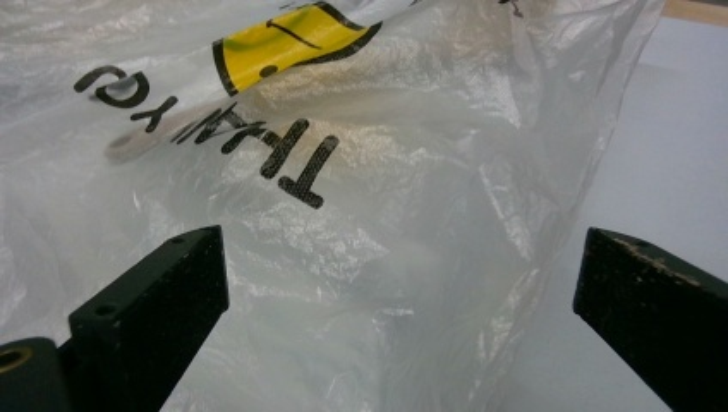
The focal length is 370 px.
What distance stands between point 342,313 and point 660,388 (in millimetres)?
107

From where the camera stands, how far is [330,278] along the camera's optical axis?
163 millimetres

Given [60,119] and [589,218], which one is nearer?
[589,218]

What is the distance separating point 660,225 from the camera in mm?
179

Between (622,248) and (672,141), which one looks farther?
(672,141)

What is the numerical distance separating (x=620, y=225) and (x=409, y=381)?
12.8cm

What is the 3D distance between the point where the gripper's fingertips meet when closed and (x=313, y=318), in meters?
0.065

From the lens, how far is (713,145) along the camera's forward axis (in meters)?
0.211

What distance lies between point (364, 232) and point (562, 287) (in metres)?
0.089

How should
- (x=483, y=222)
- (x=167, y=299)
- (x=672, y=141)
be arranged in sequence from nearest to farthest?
(x=167, y=299) < (x=483, y=222) < (x=672, y=141)

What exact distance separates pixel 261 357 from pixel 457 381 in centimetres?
7.5

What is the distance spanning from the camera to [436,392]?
0.138 m

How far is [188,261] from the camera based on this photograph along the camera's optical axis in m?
0.075

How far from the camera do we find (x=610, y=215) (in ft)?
0.601

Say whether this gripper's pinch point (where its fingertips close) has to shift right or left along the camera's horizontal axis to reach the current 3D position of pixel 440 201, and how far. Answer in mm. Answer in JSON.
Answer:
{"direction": "right", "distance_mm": 29}

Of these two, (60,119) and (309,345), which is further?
(60,119)

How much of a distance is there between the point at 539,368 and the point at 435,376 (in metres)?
0.040

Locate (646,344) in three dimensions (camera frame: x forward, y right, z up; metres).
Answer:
(0.073, 0.056, -0.027)

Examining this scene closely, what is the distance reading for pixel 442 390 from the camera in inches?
5.44

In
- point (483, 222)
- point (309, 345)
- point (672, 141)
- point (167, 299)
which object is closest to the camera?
point (167, 299)

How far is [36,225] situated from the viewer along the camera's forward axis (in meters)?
0.192

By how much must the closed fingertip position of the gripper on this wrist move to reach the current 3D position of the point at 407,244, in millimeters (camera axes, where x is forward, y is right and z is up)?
(59, 11, -11)

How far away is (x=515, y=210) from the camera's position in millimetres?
182

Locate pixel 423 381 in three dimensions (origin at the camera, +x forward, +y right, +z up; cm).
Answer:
(13.9, 2.2, -6.6)

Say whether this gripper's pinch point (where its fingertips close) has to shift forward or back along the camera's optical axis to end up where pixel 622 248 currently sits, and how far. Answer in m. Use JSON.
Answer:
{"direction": "back", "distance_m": 0.034}

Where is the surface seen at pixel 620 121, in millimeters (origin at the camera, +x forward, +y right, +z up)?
(227, 158, 52)

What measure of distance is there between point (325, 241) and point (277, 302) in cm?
3.4
